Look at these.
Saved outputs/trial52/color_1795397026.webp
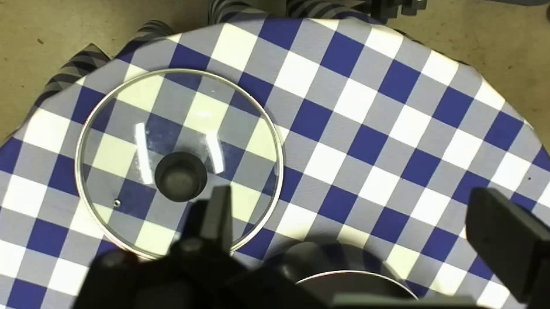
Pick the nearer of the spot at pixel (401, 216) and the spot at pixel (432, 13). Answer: The spot at pixel (401, 216)
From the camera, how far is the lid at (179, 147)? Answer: About 51.7 cm
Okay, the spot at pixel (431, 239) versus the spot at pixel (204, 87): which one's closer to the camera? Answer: The spot at pixel (204, 87)
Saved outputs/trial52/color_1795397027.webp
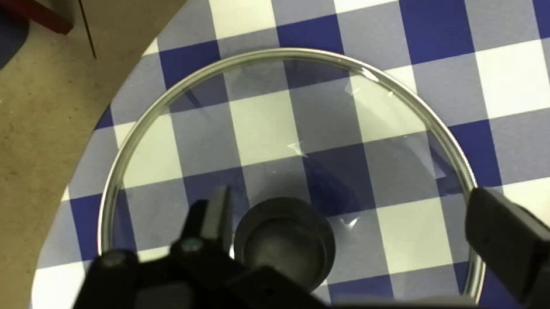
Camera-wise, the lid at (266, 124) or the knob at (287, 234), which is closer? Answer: The knob
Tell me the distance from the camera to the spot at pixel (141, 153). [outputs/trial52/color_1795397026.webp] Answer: About 51.2 cm
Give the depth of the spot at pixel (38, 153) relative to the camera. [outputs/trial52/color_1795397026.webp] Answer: About 50.0 cm
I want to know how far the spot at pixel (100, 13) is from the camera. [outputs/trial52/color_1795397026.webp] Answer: About 116.2 cm
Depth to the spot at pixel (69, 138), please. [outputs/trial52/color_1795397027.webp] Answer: About 101.2 cm
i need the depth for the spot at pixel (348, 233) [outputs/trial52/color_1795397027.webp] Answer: About 28.5 cm
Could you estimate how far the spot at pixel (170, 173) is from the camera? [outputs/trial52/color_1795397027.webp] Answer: About 29.0 cm
